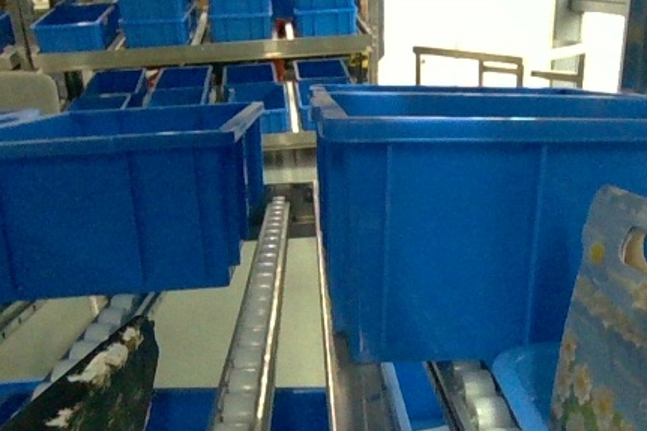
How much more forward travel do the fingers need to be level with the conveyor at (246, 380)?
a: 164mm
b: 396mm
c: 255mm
c

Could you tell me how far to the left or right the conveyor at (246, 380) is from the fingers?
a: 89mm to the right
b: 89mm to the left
b

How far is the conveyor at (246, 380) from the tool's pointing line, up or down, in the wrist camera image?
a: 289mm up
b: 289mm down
b

